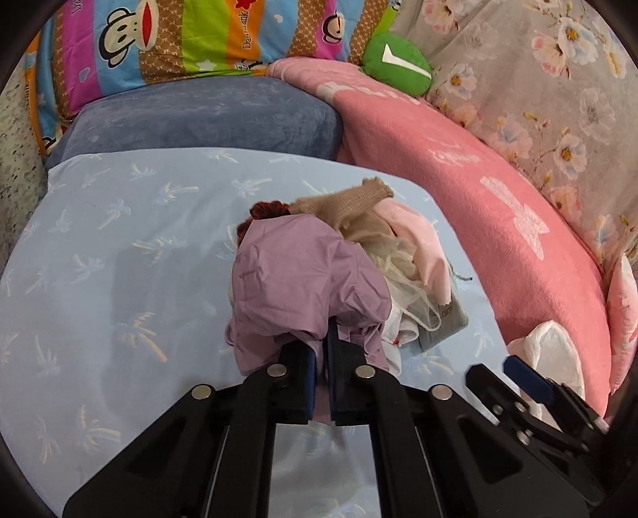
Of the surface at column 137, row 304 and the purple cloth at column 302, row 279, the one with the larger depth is the surface at column 137, row 304.
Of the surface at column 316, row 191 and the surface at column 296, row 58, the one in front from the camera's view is the surface at column 316, row 191.
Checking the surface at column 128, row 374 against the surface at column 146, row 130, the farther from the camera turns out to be the surface at column 146, row 130.
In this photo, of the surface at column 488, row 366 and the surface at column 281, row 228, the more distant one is the surface at column 488, row 366.
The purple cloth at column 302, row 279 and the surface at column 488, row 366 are 25.1 centimeters apart.
